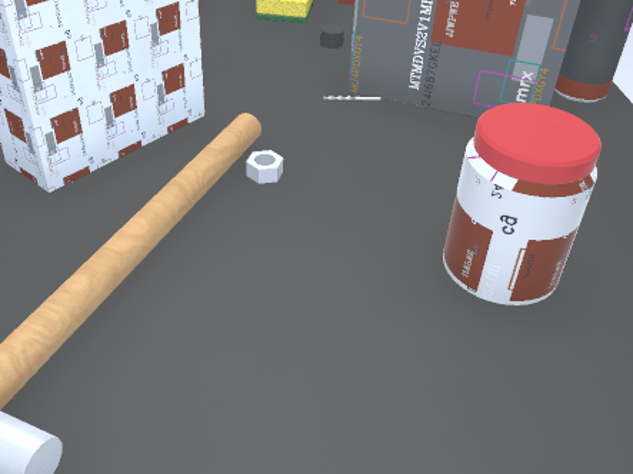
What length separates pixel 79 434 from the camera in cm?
34.6

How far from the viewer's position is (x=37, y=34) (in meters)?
0.433

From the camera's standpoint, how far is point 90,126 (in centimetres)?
50.2

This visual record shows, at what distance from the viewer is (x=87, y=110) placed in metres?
0.493

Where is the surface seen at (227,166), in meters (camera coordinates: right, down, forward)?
(-0.069, -0.055, 0.518)

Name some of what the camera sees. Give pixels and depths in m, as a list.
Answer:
- jar (520,202): 0.377 m
- can (603,22): 0.598 m

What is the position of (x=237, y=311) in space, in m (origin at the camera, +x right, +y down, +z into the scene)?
(-0.049, 0.046, 0.418)

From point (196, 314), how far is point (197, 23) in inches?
10.17

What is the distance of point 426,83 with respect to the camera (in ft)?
2.015

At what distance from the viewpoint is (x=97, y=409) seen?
1.176 ft

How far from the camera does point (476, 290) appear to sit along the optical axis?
0.428 m

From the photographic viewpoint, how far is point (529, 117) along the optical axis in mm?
400
